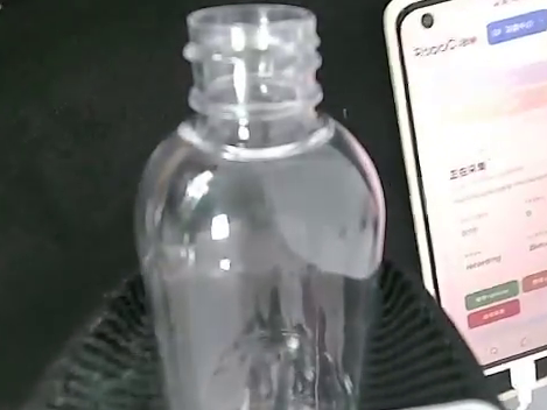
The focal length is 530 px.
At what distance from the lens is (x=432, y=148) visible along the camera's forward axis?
0.627ft

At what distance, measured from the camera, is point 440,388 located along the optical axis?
0.284ft

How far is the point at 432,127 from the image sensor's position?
0.19m

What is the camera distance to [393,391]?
0.09 m

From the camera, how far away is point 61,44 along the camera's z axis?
17.0cm

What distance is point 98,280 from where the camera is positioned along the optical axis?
19.8 centimetres

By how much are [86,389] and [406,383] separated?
5.3 centimetres

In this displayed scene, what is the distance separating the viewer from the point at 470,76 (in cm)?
18.2

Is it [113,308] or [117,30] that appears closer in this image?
[113,308]

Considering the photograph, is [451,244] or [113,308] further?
[451,244]

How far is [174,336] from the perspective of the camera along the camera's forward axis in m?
0.10

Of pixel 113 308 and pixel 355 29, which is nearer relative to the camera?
pixel 113 308

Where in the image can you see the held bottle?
[260, 267]

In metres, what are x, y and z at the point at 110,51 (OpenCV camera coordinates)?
(-0.053, -0.049, 0.172)

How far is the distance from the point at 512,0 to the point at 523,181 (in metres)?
0.07

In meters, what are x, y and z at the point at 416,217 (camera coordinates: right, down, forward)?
(0.056, 0.005, 0.203)

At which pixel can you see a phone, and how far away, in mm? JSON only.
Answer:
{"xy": [504, 149], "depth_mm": 193}

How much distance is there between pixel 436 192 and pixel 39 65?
0.474 feet

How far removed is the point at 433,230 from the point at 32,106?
149 mm
